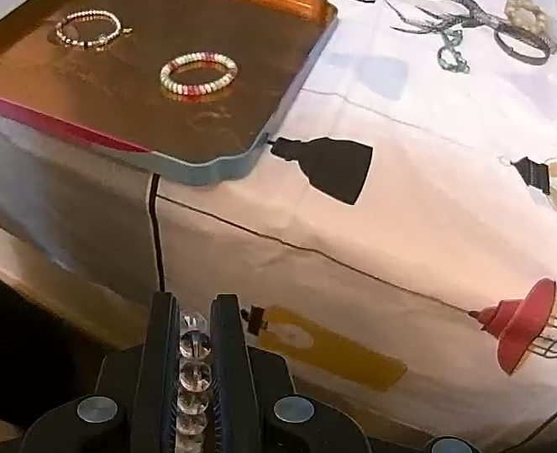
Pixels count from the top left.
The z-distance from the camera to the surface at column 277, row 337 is 38.4 centimeters.
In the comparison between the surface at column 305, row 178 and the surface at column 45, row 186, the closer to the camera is the surface at column 305, row 178.
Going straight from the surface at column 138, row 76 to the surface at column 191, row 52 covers 5.0 centimeters.
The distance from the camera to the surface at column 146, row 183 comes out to 31.8 centimeters.
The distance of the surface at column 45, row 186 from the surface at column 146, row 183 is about 10.5 centimeters.
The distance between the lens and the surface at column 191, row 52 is 38.3 centimeters.
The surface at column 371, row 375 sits 36.8 centimeters from the camera.
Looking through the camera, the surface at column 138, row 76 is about 35.9 centimeters away.
